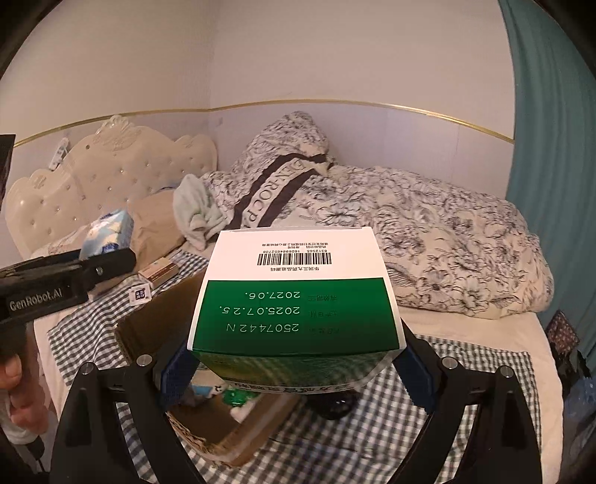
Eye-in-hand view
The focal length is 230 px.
Operator: Find the distance between the green-and-white medicine box at x=294, y=298 and the camera. (Unit: cm)
Robot: 9.8 cm.
Operator: From the camera's point of view, is the spot at x=315, y=55 or the spot at x=164, y=382 farther away?
Robot: The spot at x=315, y=55.
Operator: Does the spot at x=407, y=116 appear closer to the camera than the spot at x=314, y=80 in this picture? (Y/N)
Robot: Y.
Operator: Depth to the spot at x=110, y=242, please. (Unit: cm)
Robot: 13.5 cm.
Operator: Is the camera more than 40 cm away from the spot at x=381, y=169? (Y/N)
Robot: Y.
Operator: depth from camera for the spot at x=211, y=423
(Unit: cm)
Robot: 25.8 cm.
Operator: If you stretched a string from the green-and-white medicine box at x=294, y=298 straight to the spot at x=211, y=423, how long would it be (cm)?
Robot: 31.8 cm.
